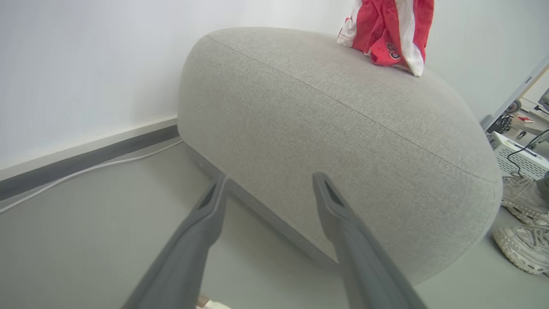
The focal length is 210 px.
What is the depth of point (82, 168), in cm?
46.6
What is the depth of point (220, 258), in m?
0.416
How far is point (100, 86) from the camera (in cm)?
41.7
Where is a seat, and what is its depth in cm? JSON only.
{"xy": [334, 129], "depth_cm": 27.2}
